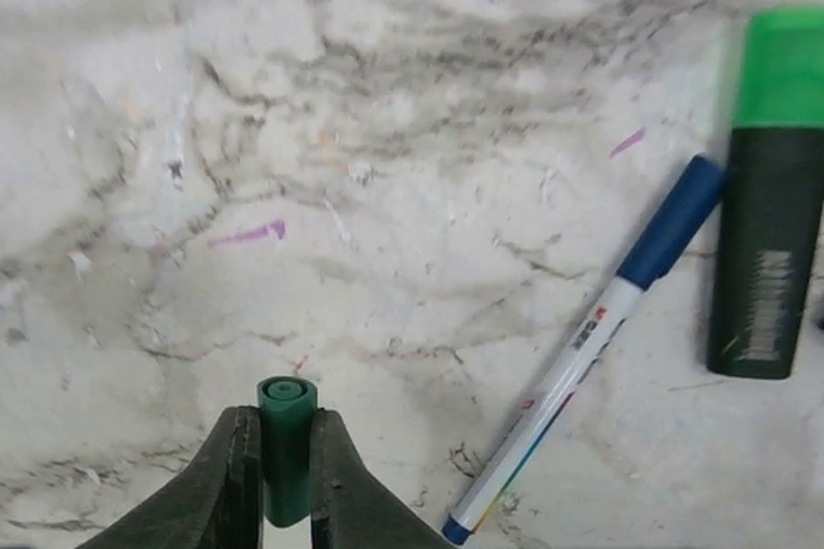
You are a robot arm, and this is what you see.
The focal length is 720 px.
**Question:** Relative to the blue cap near (691, 201), is the camera's pointing error a rightward one?
**Answer:** no

**Question:** To look directly at the blue cap near (691, 201), should a person sharing the camera's viewpoint turn left or right?
**Answer:** right

